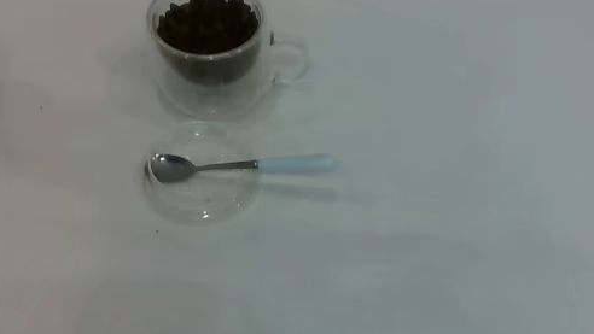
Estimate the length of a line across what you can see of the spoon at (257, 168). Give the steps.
Physical size: about 13.8 cm
Opposite edges: (150, 168), (335, 168)
Size in the image = 335 - 150 = 185 px
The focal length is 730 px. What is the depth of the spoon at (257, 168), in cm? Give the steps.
Distance from the camera = focal length * physical size / size in the image = 730 * 13.8 / 185 = 54.5 cm
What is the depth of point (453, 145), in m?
0.586
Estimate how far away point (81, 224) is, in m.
0.518
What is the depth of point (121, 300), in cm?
49.3
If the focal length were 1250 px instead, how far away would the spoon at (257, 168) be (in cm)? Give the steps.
Distance from the camera = focal length * physical size / size in the image = 1250 * 13.8 / 185 = 93.2 cm
